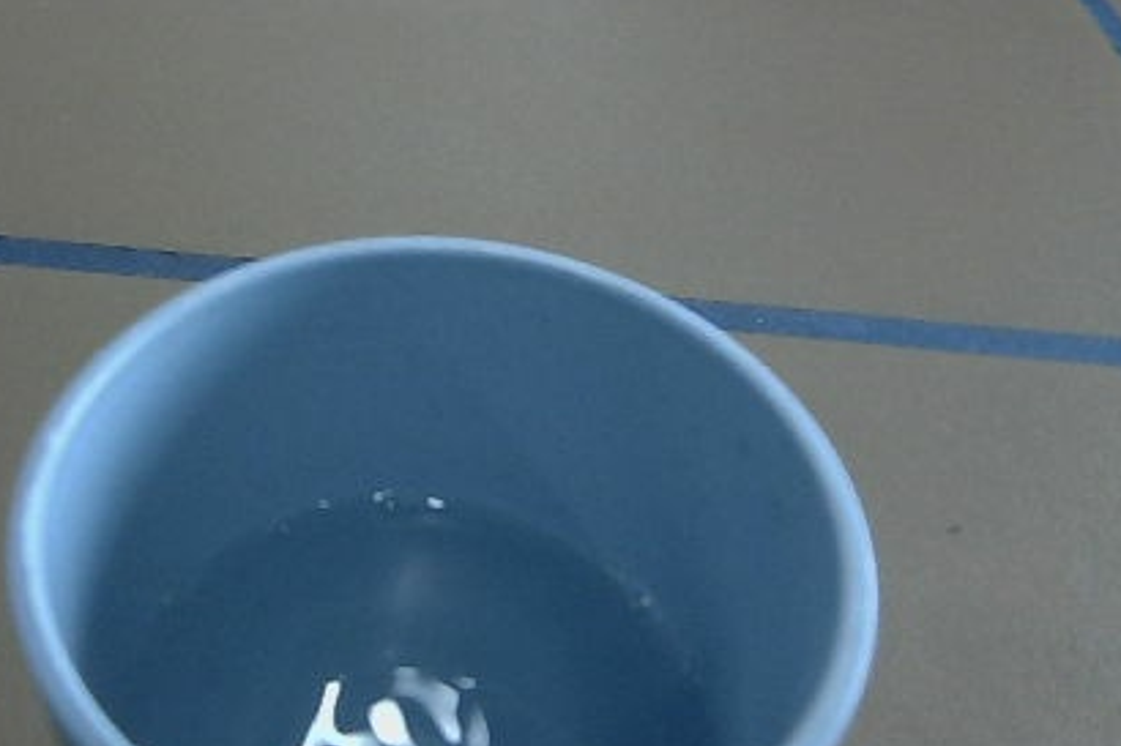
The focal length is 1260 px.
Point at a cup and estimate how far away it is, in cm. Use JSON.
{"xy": [444, 594], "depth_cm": 16.9}
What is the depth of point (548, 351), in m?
0.14
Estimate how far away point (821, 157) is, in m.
0.36
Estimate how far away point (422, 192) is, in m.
0.34
